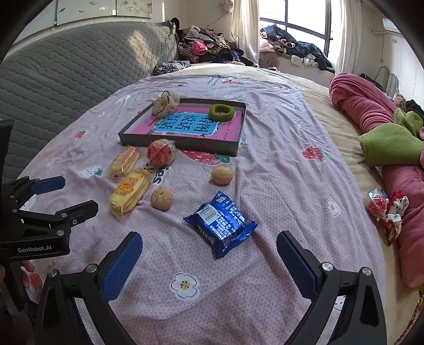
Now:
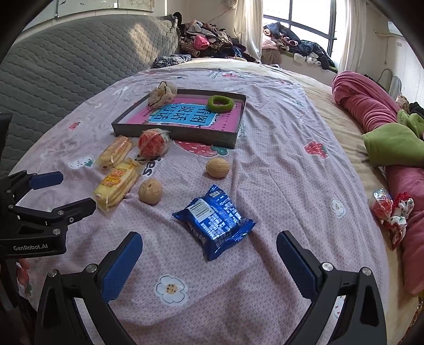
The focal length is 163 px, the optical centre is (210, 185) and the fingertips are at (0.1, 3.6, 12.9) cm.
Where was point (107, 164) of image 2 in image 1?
[117, 173]
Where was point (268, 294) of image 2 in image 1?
[271, 287]
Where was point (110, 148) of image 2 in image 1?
[119, 158]
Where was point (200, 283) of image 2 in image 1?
[210, 279]
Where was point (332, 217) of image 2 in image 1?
[328, 217]
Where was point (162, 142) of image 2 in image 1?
[170, 153]
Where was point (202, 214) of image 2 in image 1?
[210, 218]
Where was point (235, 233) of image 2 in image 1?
[239, 234]
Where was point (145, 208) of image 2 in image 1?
[158, 214]
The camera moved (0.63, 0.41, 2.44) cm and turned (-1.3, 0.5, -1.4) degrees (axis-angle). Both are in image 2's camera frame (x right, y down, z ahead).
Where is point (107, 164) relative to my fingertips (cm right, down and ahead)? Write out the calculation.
Same point in image 1: (117, 173)
Lens distortion: too large to triangulate
Depth ≈ 24.1 cm
Right of the camera ≈ -18.0 cm
Down from the camera ≈ -3.7 cm
Offset = (right, down, depth) - fingertips = (-18.0, -3.7, 24.1) - (0.1, 3.6, 12.9) = (-18.1, -7.3, 11.2) cm
Between the fingers? no
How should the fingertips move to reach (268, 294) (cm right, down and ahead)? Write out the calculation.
Same point in image 1: (271, 287)
Lens distortion: too large to triangulate
Depth ≈ 13.4 cm
Right of the camera ≈ 6.0 cm
Down from the camera ≈ 11.3 cm
Offset = (right, down, depth) - fingertips = (6.0, 11.3, 13.4) - (0.1, 3.6, 12.9) = (5.9, 7.7, 0.5) cm
Between the fingers? no
